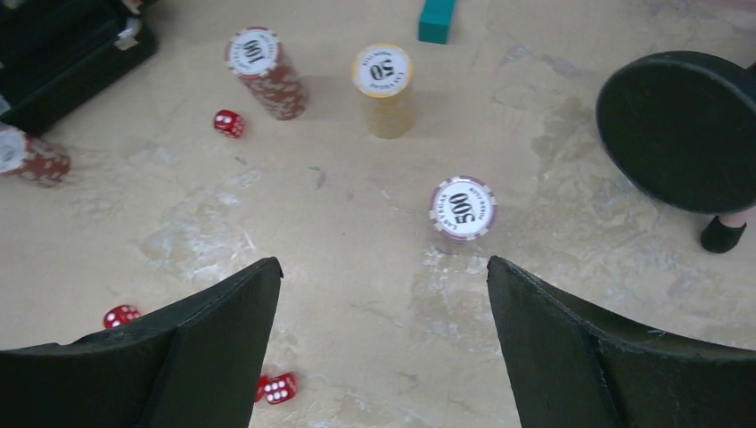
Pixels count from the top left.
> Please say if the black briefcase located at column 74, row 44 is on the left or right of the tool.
Left
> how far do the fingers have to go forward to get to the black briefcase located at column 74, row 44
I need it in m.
0.265 m
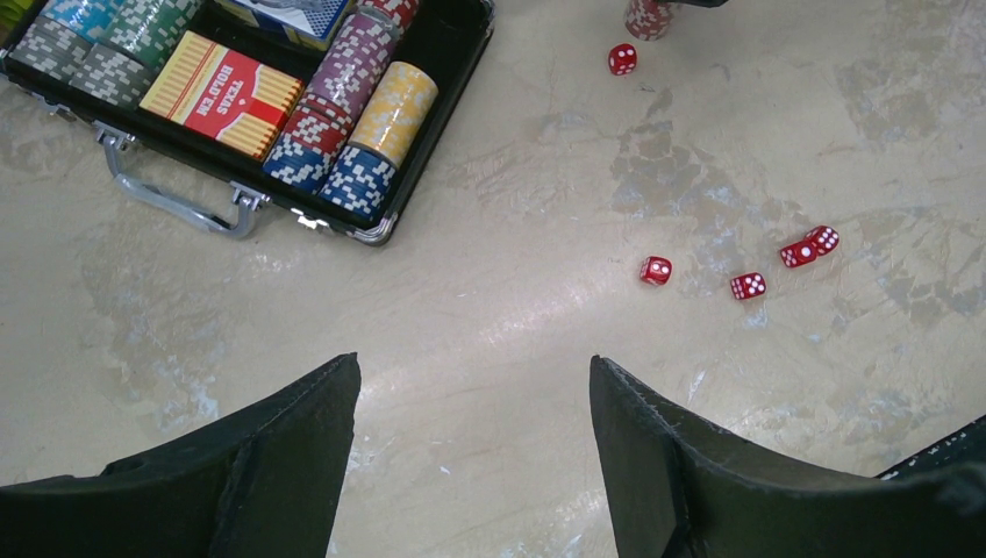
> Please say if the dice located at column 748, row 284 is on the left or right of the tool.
Right
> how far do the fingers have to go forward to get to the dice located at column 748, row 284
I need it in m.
0.164 m
